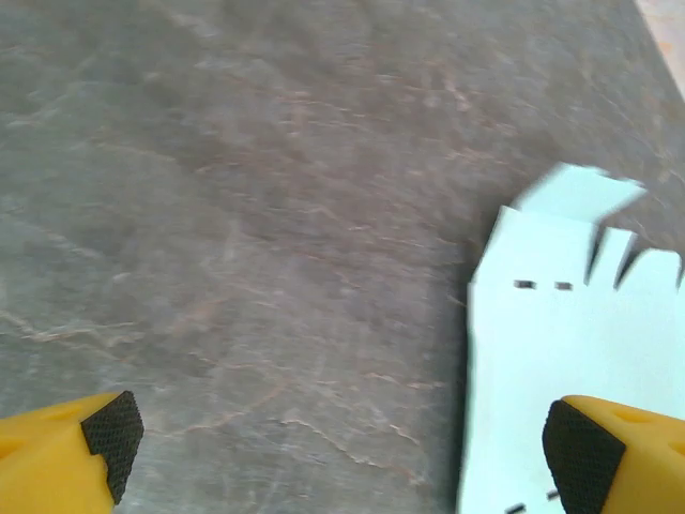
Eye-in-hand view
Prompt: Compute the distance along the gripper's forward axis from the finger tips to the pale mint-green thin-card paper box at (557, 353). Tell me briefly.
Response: That'd be 6.7 inches.

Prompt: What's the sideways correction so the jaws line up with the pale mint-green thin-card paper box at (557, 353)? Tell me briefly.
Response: Probably 6.0 inches right.

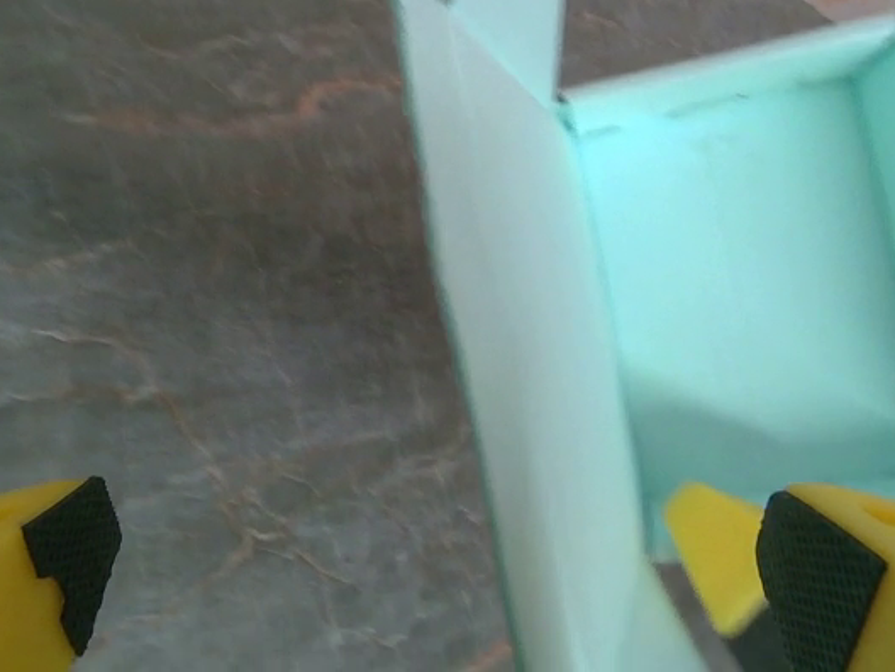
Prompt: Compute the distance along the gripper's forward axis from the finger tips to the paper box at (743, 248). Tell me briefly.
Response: That'd be 5.9 inches.

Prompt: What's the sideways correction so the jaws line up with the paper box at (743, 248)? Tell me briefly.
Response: Probably 4.3 inches right.

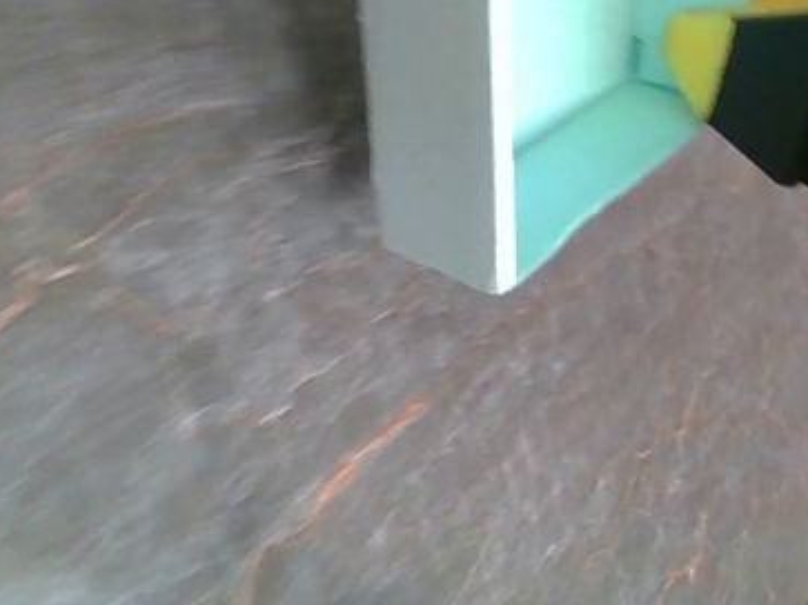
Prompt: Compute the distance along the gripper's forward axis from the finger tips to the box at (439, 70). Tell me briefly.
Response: That'd be 4.6 inches.

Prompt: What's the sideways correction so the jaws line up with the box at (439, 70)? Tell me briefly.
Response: Probably 0.3 inches right.

